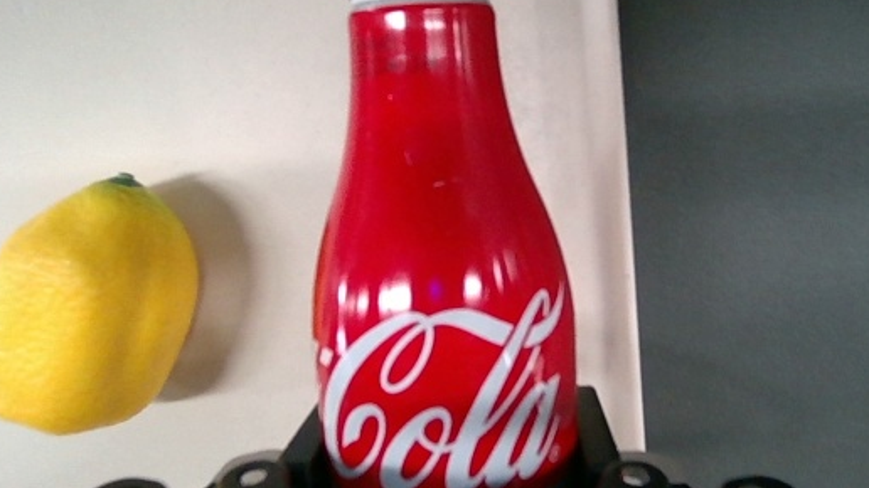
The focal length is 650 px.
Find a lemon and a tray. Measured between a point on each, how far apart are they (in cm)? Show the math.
Lemon: at (85, 305), depth ≈ 17.7 cm
Tray: at (152, 7), depth ≈ 21.1 cm
Offset across the image ≈ 9.2 cm
Depth offset = 21.1 - 17.7 = 3.4 cm
Total distance = √(offset across the image² + depth offset²) = √(9.2² + 3.4²) = 9.8 cm
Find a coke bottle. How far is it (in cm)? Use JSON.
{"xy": [438, 276], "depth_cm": 10.4}
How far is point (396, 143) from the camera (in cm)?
10.8
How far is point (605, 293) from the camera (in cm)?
21.6
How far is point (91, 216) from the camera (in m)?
0.18
